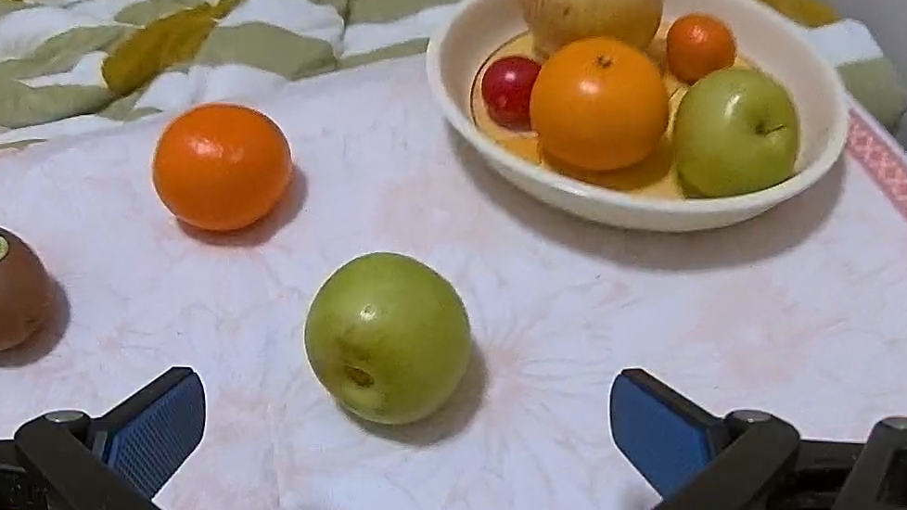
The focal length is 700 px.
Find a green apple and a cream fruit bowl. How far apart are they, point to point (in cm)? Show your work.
Green apple: pixel (387, 336), depth: about 19.5 cm
Cream fruit bowl: pixel (823, 162), depth: about 24.2 cm
Offset across the image: about 18.2 cm
Depth offset = 24.2 - 19.5 = 4.7 cm
Straight-line distance = sqrt(offset across the image^2 + depth offset^2) = sqrt(18.2^2 + 4.7^2) = 18.8 cm
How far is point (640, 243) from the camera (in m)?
0.266
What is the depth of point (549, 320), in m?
0.246
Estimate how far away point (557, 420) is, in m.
0.217
